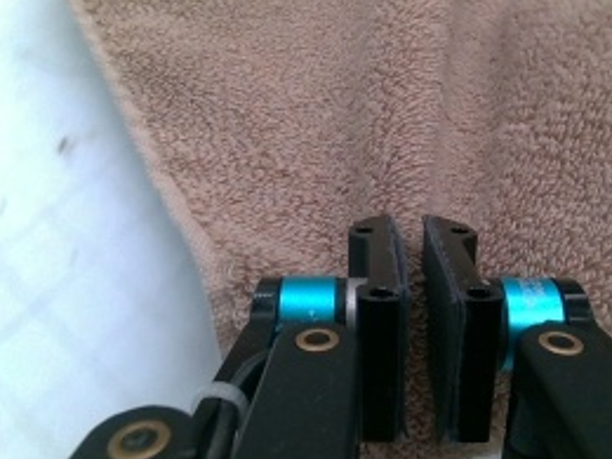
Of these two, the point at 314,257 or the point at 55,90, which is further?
the point at 55,90

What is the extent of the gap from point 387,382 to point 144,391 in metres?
0.08

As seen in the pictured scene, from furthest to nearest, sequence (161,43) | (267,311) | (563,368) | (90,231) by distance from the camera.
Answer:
1. (161,43)
2. (90,231)
3. (267,311)
4. (563,368)

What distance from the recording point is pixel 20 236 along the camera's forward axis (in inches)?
6.35

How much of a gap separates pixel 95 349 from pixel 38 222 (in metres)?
0.05

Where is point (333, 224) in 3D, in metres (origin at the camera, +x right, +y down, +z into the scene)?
(0.008, -0.001, 0.146)

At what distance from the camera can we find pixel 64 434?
133mm

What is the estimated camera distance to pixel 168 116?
169 millimetres

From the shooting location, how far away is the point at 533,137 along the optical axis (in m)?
0.15

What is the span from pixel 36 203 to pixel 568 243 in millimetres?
157

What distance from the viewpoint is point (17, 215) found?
0.542ft

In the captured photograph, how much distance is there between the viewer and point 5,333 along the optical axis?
5.78 inches

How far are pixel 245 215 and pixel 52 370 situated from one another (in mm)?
65

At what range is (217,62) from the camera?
0.591 feet

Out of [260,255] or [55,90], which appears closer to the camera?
[260,255]

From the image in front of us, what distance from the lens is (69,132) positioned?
0.18 meters

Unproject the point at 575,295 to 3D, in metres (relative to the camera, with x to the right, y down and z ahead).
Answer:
(0.044, 0.011, 0.079)

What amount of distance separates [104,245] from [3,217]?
0.111ft

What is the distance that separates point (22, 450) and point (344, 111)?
12.9 cm

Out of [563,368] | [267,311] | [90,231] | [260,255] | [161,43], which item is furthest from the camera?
[161,43]

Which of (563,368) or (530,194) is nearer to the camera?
(563,368)

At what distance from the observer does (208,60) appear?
18.0 centimetres

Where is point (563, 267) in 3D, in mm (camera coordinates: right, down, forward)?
(64, 9, 121)
